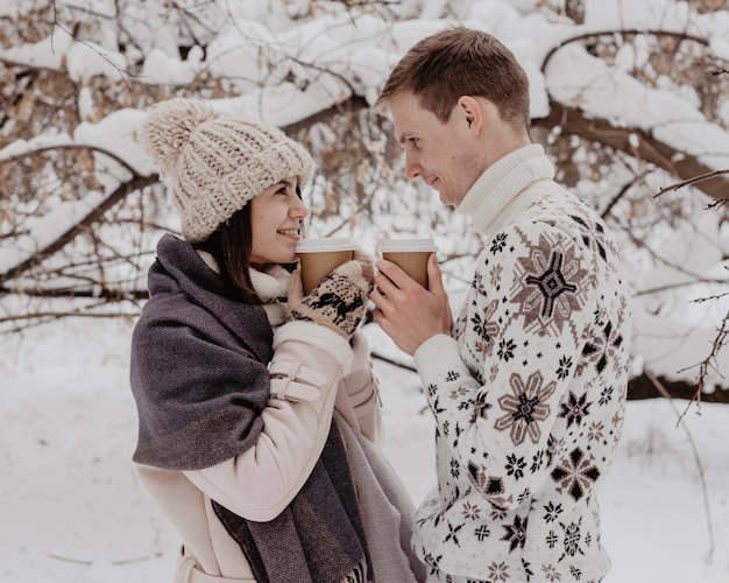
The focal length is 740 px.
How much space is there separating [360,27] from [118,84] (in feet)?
4.23

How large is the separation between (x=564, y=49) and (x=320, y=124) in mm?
1406

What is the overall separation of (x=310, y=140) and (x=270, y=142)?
2.39 metres

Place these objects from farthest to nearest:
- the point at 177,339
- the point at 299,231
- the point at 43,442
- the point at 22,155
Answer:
1. the point at 43,442
2. the point at 22,155
3. the point at 299,231
4. the point at 177,339

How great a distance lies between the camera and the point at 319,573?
151cm

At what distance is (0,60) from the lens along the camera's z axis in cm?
382

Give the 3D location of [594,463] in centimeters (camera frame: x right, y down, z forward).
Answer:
(43, 32, 140)

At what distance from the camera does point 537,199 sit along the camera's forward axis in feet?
4.59

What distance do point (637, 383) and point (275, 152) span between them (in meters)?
3.14

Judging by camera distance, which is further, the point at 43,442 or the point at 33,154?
the point at 43,442

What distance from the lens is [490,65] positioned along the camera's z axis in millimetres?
1450

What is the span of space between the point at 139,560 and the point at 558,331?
3.08 meters

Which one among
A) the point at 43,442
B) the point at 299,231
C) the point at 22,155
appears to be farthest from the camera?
the point at 43,442

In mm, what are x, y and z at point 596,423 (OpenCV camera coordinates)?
(436, 248, 1388)

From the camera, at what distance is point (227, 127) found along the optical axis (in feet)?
5.45

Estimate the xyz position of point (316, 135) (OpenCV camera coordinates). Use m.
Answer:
(-0.28, -0.89, 4.24)

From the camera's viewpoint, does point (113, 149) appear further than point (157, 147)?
Yes

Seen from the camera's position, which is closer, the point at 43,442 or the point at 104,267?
the point at 104,267

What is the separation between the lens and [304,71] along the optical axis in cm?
342

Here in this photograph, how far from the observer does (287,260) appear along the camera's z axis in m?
1.73

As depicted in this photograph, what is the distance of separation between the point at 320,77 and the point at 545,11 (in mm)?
1626

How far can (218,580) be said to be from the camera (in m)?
1.51

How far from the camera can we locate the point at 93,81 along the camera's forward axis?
404 centimetres
